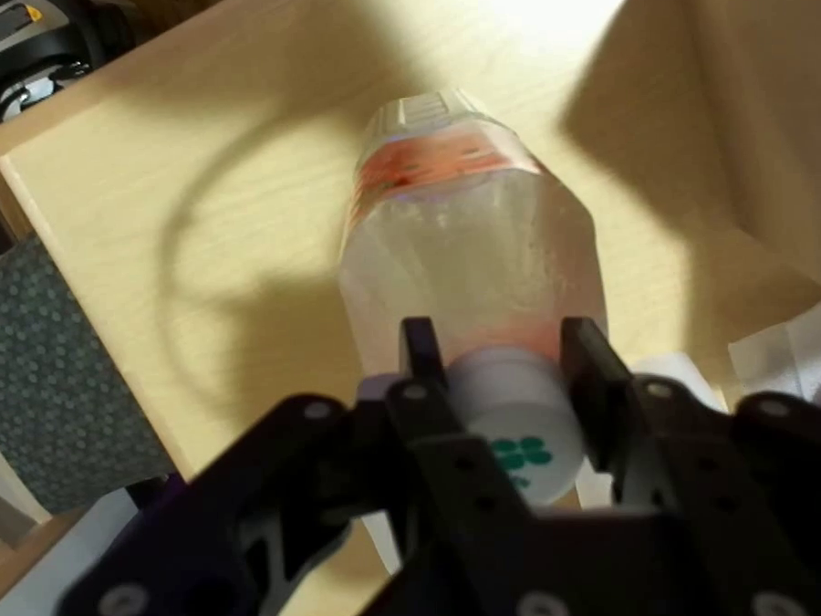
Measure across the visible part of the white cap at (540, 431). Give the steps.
Actual size ≈ 3.7 cm
Edge pixels: (474, 351), (576, 475)
Size in pixels = √((576 − 474)² + (475 − 351)²) = 161 px
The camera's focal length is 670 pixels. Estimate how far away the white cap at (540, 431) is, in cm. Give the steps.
Depth = focal length × actual size ÷ size in pixels = 670 × 3.7 ÷ 161 = 15.4 cm
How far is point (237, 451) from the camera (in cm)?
10.8
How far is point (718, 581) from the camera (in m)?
0.07
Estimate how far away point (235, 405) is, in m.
0.61
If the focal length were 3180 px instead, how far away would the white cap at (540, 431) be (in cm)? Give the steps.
Depth = focal length × actual size ÷ size in pixels = 3180 × 3.7 ÷ 161 = 73.1 cm
